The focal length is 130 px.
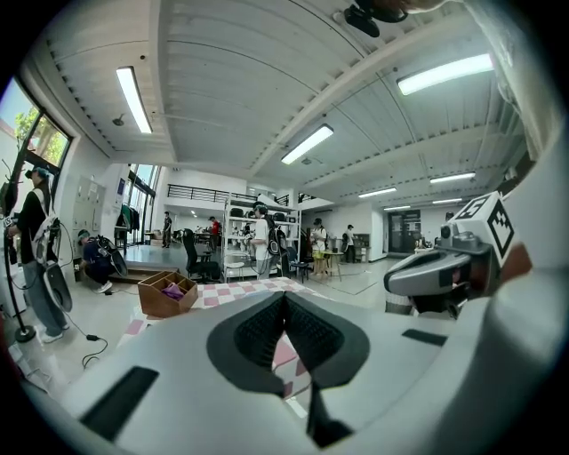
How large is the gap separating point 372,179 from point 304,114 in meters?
3.152

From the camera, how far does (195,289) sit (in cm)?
48.8

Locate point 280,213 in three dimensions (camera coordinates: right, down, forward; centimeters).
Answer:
(-7.2, -34.0, 359.1)

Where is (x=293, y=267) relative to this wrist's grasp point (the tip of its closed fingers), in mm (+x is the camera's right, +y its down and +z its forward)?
(271, 1015, 3304)

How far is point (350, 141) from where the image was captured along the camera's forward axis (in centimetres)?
216.0

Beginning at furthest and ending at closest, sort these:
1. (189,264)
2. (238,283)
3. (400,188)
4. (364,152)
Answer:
(400,188)
(364,152)
(189,264)
(238,283)

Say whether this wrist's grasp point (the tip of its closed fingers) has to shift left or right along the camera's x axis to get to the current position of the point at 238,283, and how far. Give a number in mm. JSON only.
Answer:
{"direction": "left", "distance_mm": 278}

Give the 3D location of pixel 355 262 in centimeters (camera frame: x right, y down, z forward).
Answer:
(303.6, 153.6, 516.7)

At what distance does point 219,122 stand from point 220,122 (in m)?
0.030

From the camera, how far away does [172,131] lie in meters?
1.694

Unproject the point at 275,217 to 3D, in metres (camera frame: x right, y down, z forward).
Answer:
(-0.210, -0.238, 3.506)

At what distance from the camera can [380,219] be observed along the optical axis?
5.405m

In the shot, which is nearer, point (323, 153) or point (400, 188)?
point (323, 153)

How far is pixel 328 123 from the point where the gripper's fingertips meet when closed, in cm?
252.2

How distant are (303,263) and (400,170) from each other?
359.3cm

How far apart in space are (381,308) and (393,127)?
298.9cm

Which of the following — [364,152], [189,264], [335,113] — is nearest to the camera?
[335,113]

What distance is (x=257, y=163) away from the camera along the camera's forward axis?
3078mm

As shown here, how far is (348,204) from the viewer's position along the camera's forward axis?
5.634 meters

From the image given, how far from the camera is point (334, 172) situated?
3.450 meters

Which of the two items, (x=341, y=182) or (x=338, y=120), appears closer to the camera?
(x=338, y=120)

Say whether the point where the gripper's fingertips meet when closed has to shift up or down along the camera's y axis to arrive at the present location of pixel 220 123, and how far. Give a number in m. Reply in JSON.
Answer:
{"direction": "up", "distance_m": 1.767}

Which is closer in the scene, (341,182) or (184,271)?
(184,271)

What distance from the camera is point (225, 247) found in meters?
2.675

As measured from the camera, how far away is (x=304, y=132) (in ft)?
6.795

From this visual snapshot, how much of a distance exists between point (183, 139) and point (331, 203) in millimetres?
5271

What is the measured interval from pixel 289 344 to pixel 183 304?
37.5 centimetres
